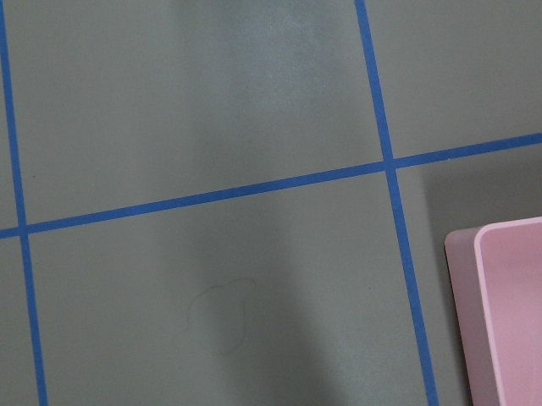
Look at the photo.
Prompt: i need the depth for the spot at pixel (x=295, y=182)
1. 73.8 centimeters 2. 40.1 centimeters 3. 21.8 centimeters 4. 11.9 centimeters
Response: 2

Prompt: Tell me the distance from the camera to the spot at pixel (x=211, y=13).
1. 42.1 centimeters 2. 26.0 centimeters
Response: 1

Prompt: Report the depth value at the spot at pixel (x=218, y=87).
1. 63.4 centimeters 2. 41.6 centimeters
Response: 2

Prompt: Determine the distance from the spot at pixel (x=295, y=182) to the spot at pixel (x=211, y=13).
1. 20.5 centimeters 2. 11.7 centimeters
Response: 1

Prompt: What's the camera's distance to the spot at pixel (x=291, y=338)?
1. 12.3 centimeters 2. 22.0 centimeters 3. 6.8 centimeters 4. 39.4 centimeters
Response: 4

